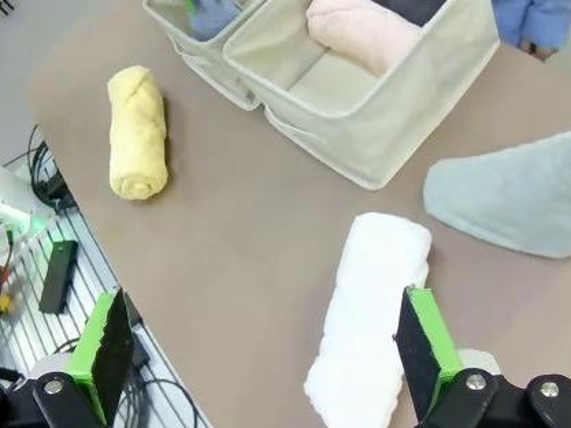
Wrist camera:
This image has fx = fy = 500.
- need width of the yellow roll @ x=137, y=167
- 0.082 m
- Would you say the grey cone @ x=533, y=198 or the yellow roll @ x=137, y=167 is farther from the camera?
- the yellow roll
- Give me the depth of the white roll @ x=356, y=372.
- 0.417 m
